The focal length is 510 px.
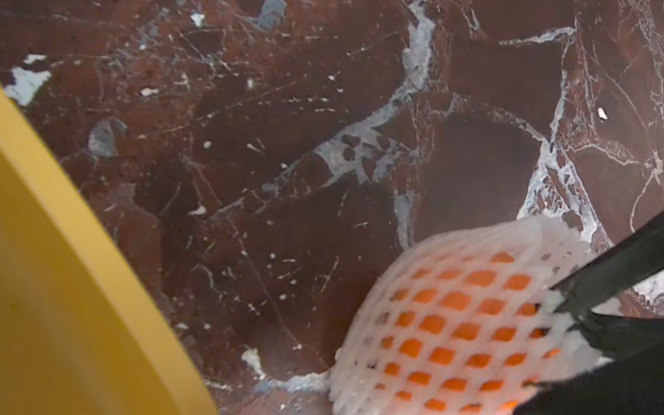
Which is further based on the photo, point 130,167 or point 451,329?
point 130,167

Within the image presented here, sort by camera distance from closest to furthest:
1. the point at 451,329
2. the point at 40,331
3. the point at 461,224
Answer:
the point at 451,329, the point at 40,331, the point at 461,224

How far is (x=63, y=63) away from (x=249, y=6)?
59mm

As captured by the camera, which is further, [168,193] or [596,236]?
[596,236]

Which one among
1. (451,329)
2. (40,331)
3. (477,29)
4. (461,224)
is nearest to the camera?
(451,329)

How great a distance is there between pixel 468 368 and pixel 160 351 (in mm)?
74

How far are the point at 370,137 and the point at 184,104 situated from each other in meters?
0.065

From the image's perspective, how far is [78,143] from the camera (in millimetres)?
177

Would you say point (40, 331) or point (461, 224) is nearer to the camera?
point (40, 331)

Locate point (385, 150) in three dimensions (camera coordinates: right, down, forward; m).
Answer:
(0.023, -0.021, 0.207)

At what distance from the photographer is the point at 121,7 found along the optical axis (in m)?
0.187

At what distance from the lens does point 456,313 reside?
13.9 cm

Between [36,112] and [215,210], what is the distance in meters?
0.052

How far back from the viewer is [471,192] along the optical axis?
0.713ft

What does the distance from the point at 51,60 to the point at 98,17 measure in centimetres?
1.9

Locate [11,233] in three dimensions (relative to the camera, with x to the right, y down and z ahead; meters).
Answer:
(-0.079, 0.006, 0.163)

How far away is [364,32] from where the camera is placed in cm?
21.3

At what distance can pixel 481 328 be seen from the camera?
134 millimetres

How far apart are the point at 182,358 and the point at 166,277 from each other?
6.8 centimetres

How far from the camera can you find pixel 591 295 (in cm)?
12.3

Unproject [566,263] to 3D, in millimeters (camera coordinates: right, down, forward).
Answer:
(66, 15, 133)

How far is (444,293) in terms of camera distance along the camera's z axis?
14.2 cm

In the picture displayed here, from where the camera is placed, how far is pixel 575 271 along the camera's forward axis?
129mm
